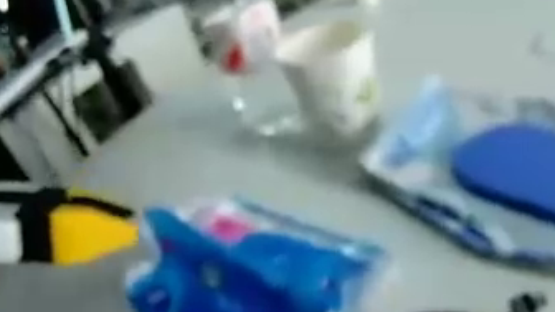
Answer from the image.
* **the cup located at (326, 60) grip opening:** 5.6 cm
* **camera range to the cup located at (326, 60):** 20.2 cm
